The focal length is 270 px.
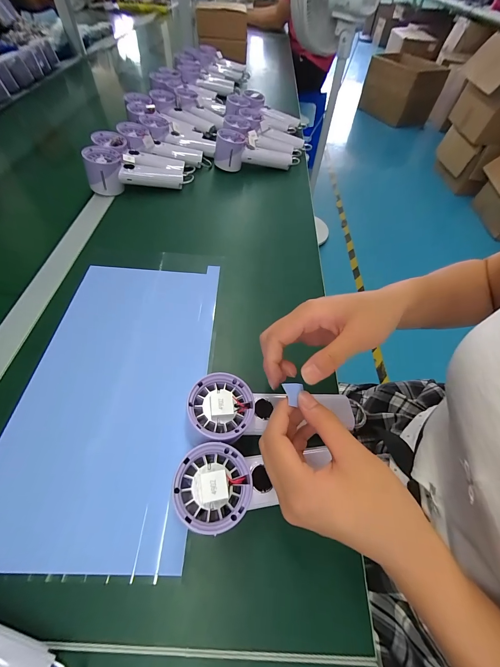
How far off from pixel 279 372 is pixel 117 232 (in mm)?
457

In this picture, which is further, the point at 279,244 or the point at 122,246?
the point at 279,244

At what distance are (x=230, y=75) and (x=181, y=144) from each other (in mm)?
610

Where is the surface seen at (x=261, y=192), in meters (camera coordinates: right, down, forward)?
(0.025, -0.316, 0.603)

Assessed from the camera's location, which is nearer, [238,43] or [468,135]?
[238,43]

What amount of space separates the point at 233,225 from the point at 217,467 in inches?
19.52

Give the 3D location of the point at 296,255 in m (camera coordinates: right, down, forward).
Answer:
(0.097, -0.163, 0.559)

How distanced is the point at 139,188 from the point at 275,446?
554 mm

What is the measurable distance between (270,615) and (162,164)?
2.311 ft

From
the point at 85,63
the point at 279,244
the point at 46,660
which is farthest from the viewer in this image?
the point at 85,63

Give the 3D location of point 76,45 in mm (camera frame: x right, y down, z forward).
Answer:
(-662, -1100, 1029)

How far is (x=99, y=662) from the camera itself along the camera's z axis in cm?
19.6

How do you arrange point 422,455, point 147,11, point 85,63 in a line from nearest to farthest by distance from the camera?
point 422,455
point 85,63
point 147,11

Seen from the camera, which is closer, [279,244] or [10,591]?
[10,591]

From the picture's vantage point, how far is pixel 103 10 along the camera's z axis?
5.267ft

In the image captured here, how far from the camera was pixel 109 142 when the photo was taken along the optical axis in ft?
1.732

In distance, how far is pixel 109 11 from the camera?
1.604 metres

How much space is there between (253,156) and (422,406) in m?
0.593

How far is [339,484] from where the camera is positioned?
0.173m

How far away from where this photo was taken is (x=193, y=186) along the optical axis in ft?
1.862

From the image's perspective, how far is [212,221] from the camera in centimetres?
57.5

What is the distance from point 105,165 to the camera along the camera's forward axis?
0.482m

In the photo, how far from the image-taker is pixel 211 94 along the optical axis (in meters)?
0.811
